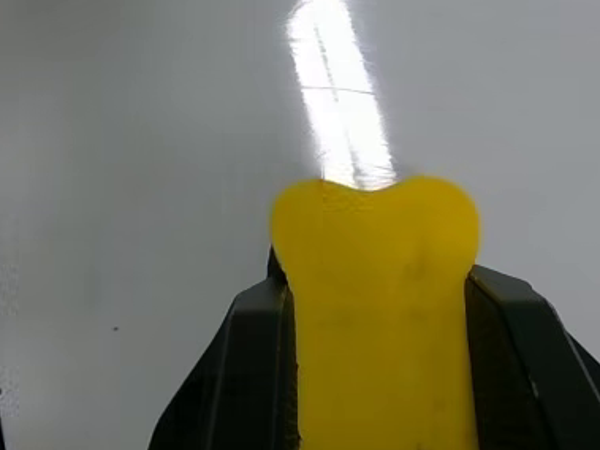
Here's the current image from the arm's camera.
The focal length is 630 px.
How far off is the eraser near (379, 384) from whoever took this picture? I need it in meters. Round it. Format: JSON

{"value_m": 0.08}

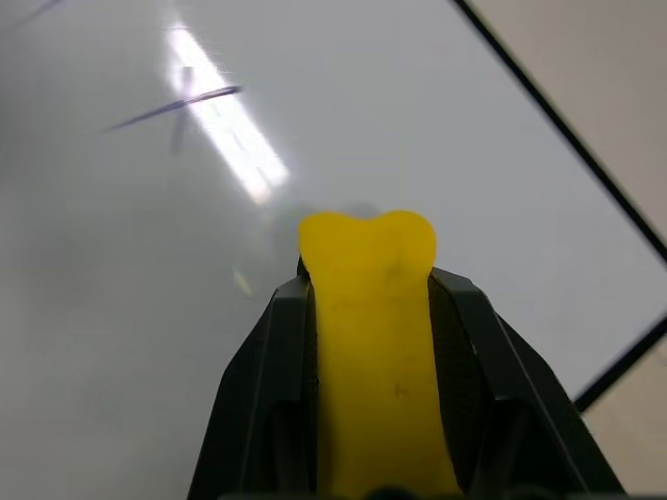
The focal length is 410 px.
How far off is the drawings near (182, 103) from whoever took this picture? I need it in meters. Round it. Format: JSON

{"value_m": 0.13}

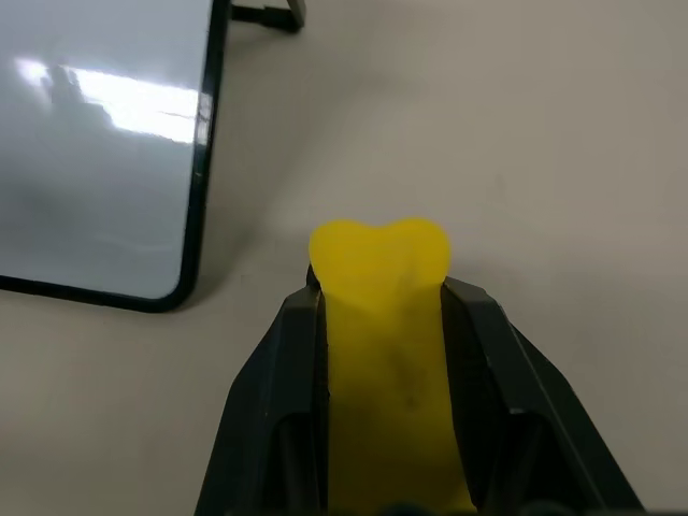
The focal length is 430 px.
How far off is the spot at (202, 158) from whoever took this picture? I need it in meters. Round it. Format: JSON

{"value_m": 0.12}

